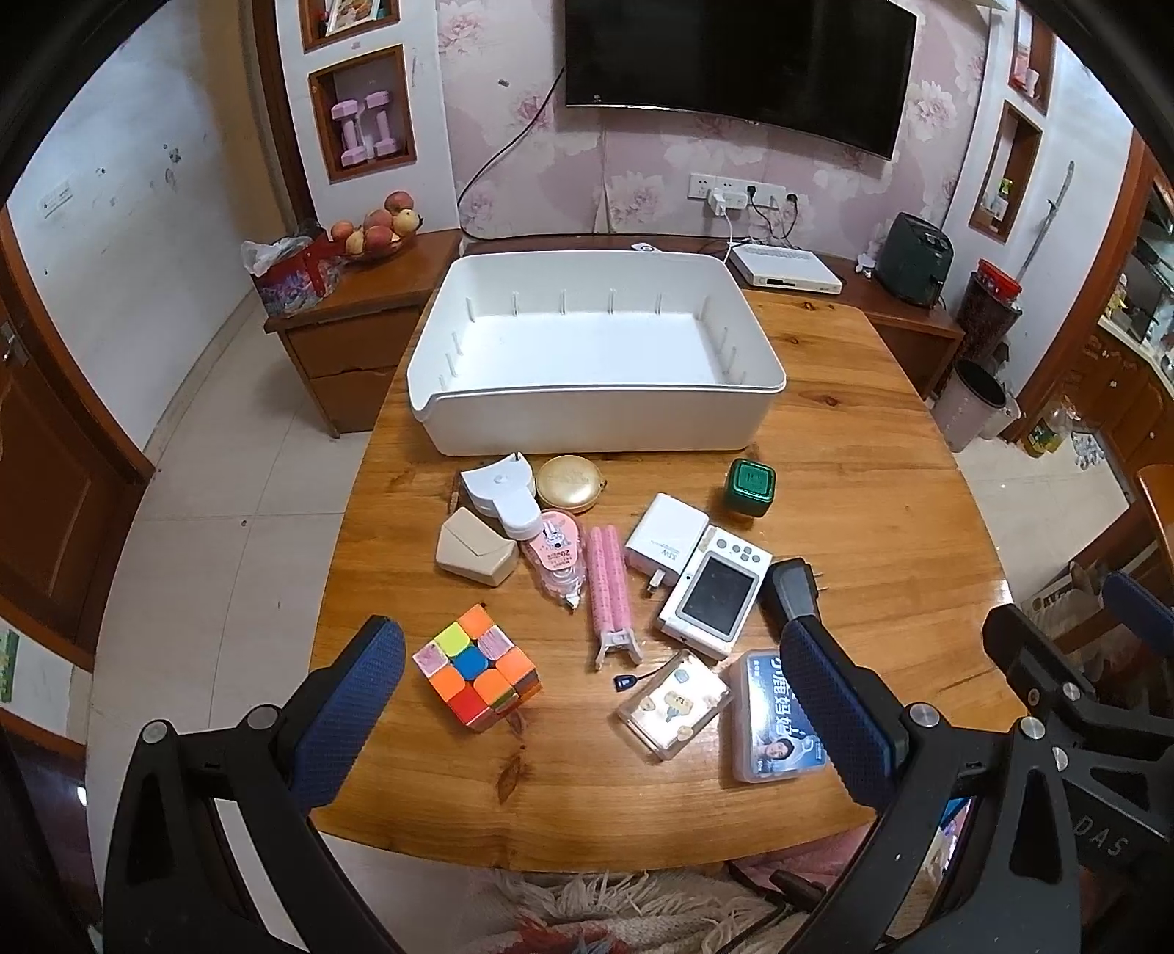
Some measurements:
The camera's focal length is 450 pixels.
With the camera at the origin and axes x right, y down, z forward, what are the coordinates of the pink correction tape in m?
(-0.021, 0.051, 0.316)
camera frame is x right, y down, z forward. where is the round gold compact, in m?
(-0.012, -0.007, 0.356)
x, y, z in m of the pink roller clip relative to the camera (x right, y down, z forward)?
(0.016, 0.066, 0.301)
